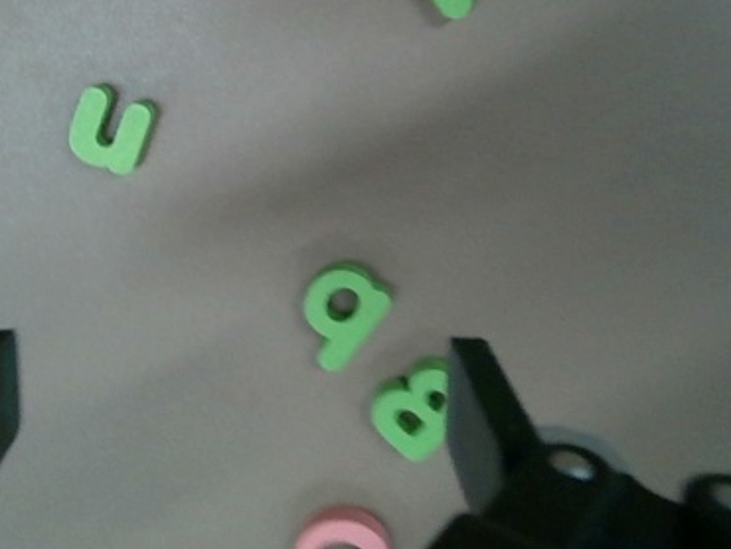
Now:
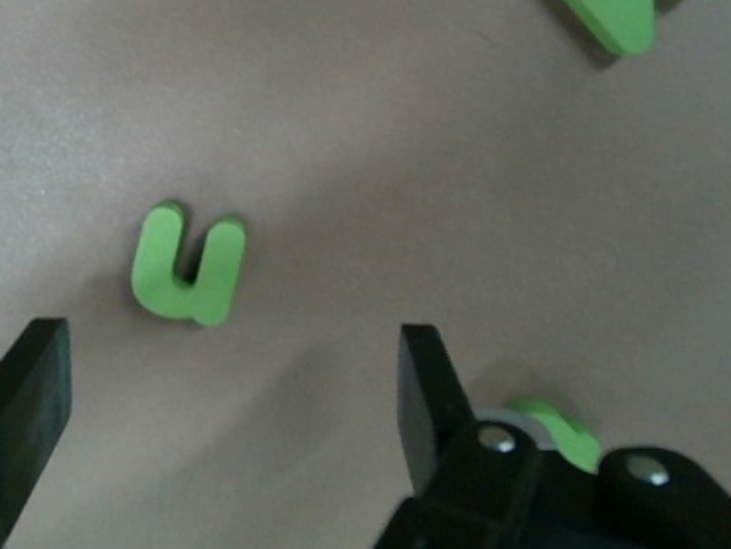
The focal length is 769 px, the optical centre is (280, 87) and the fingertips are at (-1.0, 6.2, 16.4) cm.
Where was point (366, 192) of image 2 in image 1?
[245, 97]
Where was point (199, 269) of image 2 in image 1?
[116, 135]
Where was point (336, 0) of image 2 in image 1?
out of view
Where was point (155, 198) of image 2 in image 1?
[94, 80]
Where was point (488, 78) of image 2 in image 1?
[346, 23]
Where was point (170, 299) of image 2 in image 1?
[94, 152]
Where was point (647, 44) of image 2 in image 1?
[464, 13]
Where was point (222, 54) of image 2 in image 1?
out of view
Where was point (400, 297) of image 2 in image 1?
[260, 177]
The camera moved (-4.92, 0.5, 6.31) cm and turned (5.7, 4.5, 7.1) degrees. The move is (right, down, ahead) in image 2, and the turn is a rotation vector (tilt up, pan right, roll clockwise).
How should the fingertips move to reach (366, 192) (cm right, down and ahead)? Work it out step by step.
Match in image 1: (245, 97)
Lens distortion: small
With the camera's turn undone = (245, 97) rotated by (-5.7, -4.5, -7.1) degrees = (190, 182)
Shift in x = 190 - 366 = -176 px
Pixels from centre = 190 - 280 = -90 px
Depth = (focal length * move right - pixels from centre * move ahead) / shift = (769 * (-4.92) - (-90) * 6.31) / (-176) = (-3783.48 - (-567.9)) / (-176) = -3215.58 / (-176) = 18.3 cm
Right of the camera = (x - centre x) * depth / focal length = (366 - 280) * 18.3 / 769 = 2.0 cm
Down from the camera = (y - centre y) * depth / focal length = (192 - 87) * 18.3 / 769 = 2.5 cm
Offset = (right, down, depth) - fingertips = (2.0, 2.5, 18.3) - (-1.0, 6.2, 16.4) = (3.0, -3.7, 1.9) cm
Would the fingertips close on that exact spot? no
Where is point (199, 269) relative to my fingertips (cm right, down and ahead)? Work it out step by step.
Match in image 1: (116, 135)
Lens distortion: small
With the camera's turn undone = (116, 135) rotated by (-5.7, -4.5, -7.1) degrees = (62, 239)
Shift in x = 62 - 199 = -137 px
Pixels from centre = 62 - 280 = -218 px
Depth = (focal length * move right - pixels from centre * move ahead) / shift = (769 * (-4.92) - (-218) * 6.31) / (-137) = (-3783.48 - (-1375.58)) / (-137) = -2407.9 / (-137) = 17.6 cm
Right of the camera = (x - centre x) * depth / focal length = (199 - 280) * 17.6 / 769 = -1.9 cm
Down from the camera = (y - centre y) * depth / focal length = (269 - 87) * 17.6 / 769 = 4.2 cm
Offset = (right, down, depth) - fingertips = (-1.9, 4.2, 17.6) - (-1.0, 6.2, 16.4) = (-0.9, -2.0, 1.2) cm
Would the fingertips close on that exact spot? no
